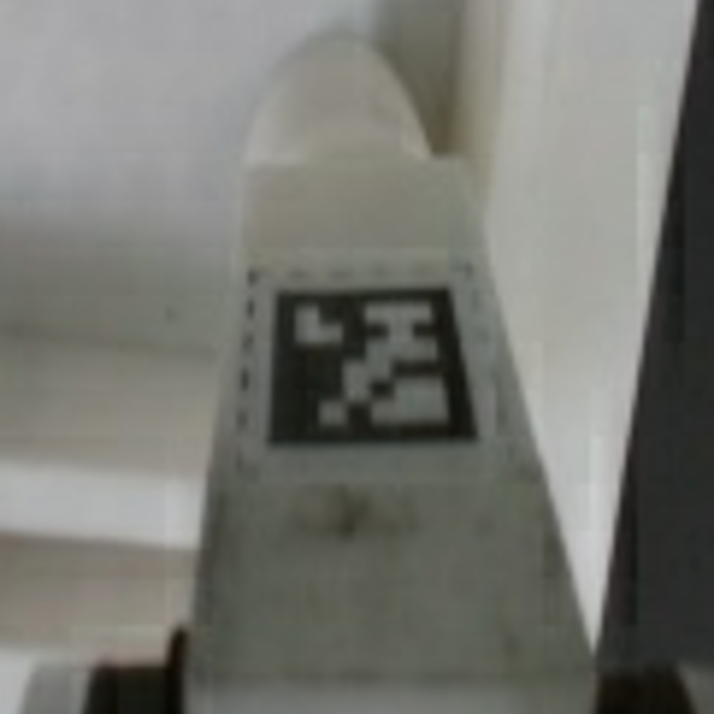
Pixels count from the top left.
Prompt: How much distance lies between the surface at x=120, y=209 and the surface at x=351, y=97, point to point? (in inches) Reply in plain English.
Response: The surface at x=351, y=97 lies at a distance from the surface at x=120, y=209 of about 1.7 inches.

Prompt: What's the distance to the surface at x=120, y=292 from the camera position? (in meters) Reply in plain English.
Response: The distance between the lens and the surface at x=120, y=292 is 0.161 meters.

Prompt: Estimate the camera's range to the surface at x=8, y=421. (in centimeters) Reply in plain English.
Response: The camera is separated from the surface at x=8, y=421 by 14.6 centimeters.

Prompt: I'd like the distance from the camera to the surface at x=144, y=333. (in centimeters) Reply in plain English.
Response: The estimated depth of the surface at x=144, y=333 from the camera is 16.4 centimeters.

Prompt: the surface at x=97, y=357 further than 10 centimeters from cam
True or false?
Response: True

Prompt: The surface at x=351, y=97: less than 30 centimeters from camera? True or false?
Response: True

